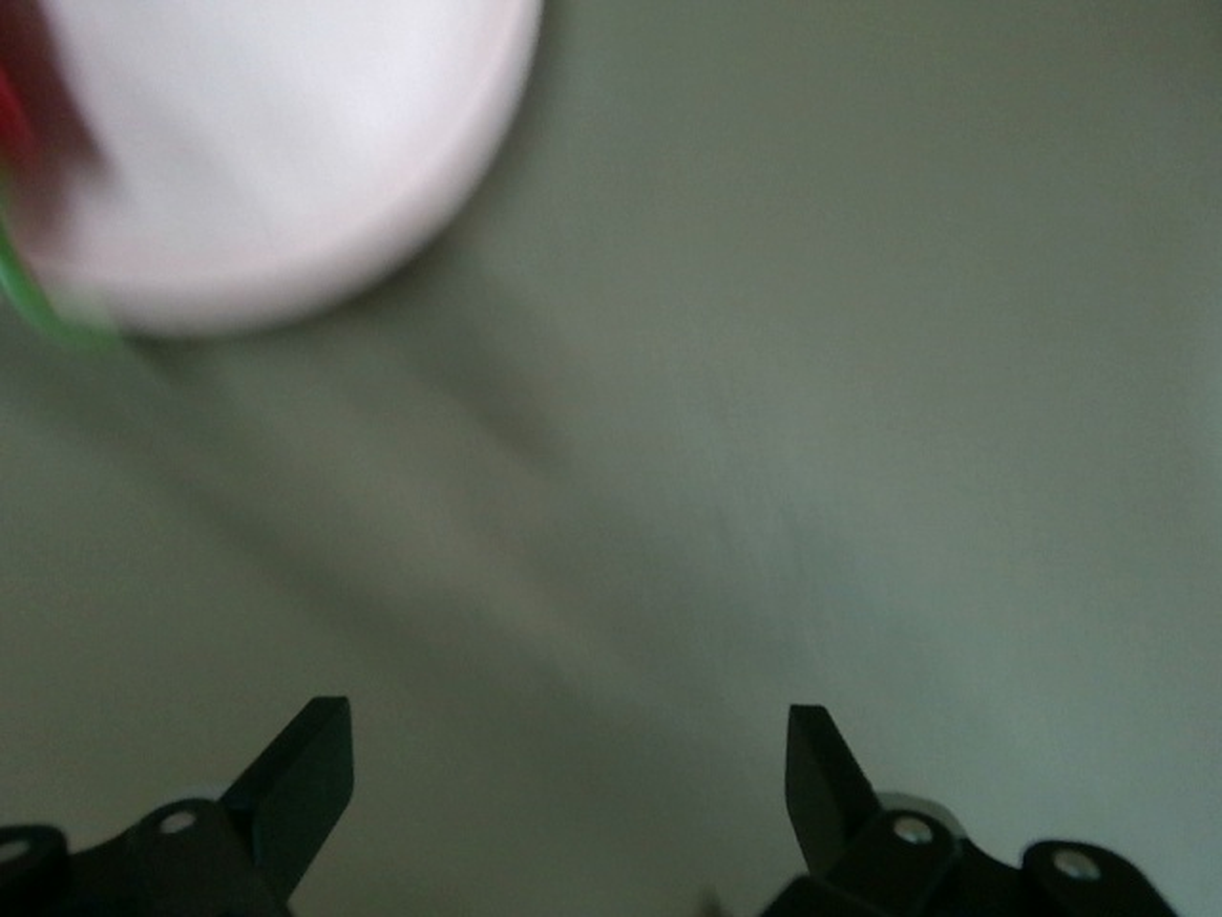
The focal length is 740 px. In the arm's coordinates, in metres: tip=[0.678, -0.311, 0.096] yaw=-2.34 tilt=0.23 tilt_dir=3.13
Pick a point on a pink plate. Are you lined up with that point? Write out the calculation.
Pink plate: pixel (289, 153)
Where the gripper would land: (540, 571)
Error right in the image ≈ -0.066 m
Error up in the image ≈ 0.136 m
Image right, in the arm's axes = (cos(yaw), sin(yaw)) = (cos(-2.34), sin(-2.34)) = (-0.696, -0.718)
Image up, in the arm's axes = (-sin(yaw), cos(yaw)) = (0.718, -0.696)
Move = error right · image right + error up · image up = -0.066 · (-0.696, -0.718) + 0.136 · (0.718, -0.696) = (0.144, -0.047) m
New position = tip + move = (0.678, -0.311) + (0.144, -0.047) = (0.822, -0.358) m
Length of the move = √(0.144² + (-0.047)²) = 0.151 m
Lined up (within 0.02 m)? 0.151 ≥ 0.02, so no
